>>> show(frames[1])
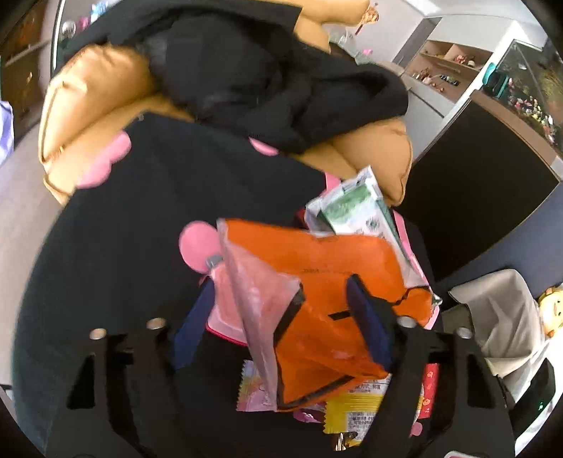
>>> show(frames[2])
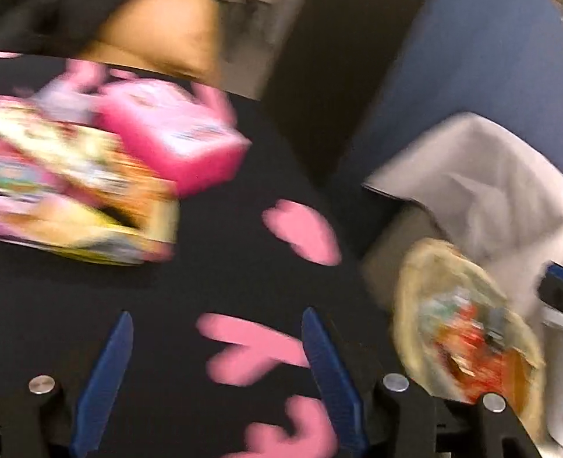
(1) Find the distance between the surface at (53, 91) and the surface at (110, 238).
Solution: 8.8 inches
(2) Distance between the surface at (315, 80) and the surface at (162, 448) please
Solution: 25.7 inches
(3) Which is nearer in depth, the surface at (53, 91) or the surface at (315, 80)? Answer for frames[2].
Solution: the surface at (53, 91)
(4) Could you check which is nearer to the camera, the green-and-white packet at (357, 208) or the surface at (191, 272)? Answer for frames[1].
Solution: the surface at (191, 272)
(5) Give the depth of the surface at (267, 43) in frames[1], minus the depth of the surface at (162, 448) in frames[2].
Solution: 5.8 inches
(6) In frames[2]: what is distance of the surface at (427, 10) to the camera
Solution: 15.0 inches
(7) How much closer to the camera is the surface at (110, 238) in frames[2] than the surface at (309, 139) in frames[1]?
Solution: 7.5 inches
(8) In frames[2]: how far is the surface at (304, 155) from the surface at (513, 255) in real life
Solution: 16.2 inches
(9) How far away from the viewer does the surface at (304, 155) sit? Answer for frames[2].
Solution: 26.1 inches
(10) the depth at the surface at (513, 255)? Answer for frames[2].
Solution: 15.6 inches
